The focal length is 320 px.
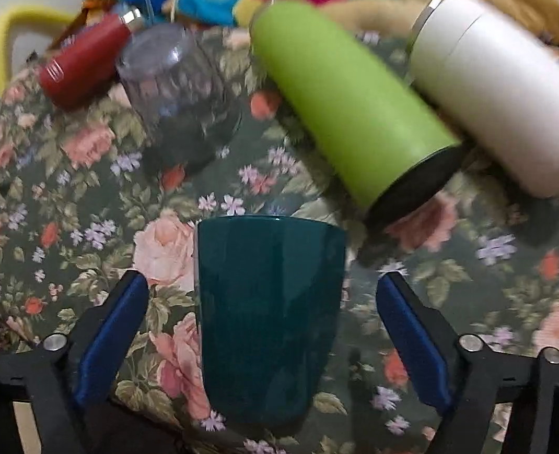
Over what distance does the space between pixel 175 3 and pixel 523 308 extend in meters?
0.63

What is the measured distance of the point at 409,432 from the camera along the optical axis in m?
0.14

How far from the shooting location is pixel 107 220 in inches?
8.60

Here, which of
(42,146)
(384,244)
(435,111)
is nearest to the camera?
(384,244)

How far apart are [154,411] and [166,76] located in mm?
204

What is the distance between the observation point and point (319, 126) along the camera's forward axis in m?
0.18

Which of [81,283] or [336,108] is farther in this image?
[81,283]

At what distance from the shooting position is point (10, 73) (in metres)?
0.83

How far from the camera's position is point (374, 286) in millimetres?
179

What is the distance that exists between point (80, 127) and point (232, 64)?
16.4 cm

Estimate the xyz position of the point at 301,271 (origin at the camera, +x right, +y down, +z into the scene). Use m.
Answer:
(0.008, 0.017, 0.123)

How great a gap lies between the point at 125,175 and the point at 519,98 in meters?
0.28

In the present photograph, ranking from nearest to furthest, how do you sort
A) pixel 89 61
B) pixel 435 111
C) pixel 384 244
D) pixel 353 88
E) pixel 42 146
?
pixel 353 88
pixel 384 244
pixel 435 111
pixel 89 61
pixel 42 146

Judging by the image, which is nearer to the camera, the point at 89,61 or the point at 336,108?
the point at 336,108

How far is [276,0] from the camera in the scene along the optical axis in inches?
7.72

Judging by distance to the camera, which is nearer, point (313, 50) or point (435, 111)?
point (313, 50)

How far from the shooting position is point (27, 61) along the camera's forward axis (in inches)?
35.98

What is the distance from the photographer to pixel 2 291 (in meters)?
0.21

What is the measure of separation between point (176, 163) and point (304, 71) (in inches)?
4.52

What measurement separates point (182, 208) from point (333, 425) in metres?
0.17

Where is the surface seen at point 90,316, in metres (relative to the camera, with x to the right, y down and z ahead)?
(-0.055, 0.028, 0.082)

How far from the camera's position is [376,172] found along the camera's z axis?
146 millimetres

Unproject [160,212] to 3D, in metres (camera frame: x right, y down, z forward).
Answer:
(-0.083, -0.009, 0.214)
